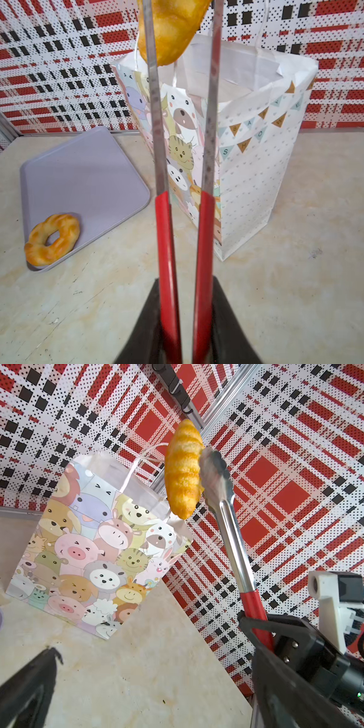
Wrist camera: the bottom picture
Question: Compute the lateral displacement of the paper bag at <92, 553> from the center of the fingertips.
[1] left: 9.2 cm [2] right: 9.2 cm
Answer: 1

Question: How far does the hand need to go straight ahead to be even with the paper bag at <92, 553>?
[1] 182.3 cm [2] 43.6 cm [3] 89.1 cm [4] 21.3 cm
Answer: 4

